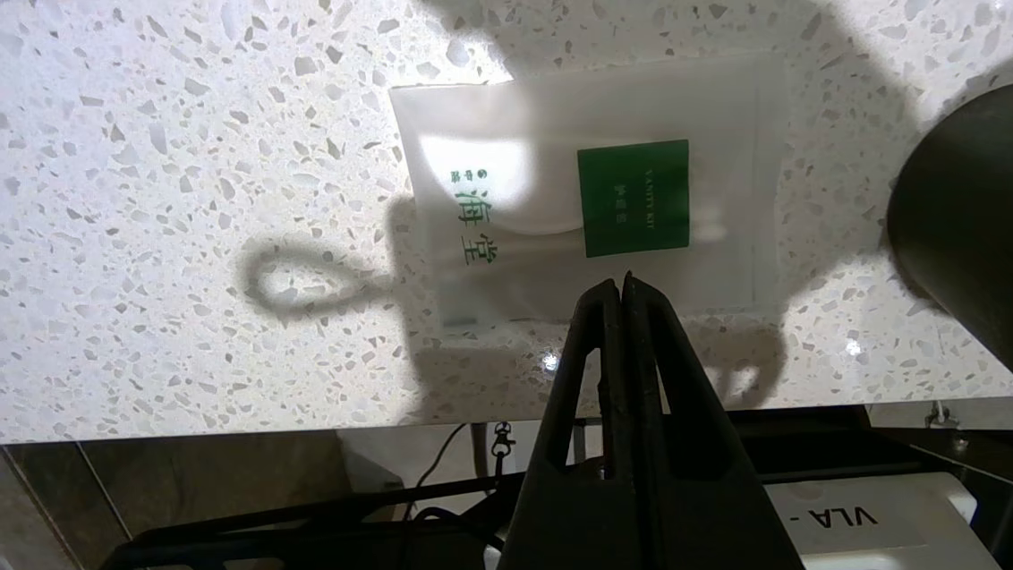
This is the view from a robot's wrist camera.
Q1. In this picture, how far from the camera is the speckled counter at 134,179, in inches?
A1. 6.0 in

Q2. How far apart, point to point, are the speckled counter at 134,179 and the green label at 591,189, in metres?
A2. 0.121 m

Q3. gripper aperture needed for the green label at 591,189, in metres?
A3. 0.029 m

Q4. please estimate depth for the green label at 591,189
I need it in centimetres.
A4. 15.3 cm

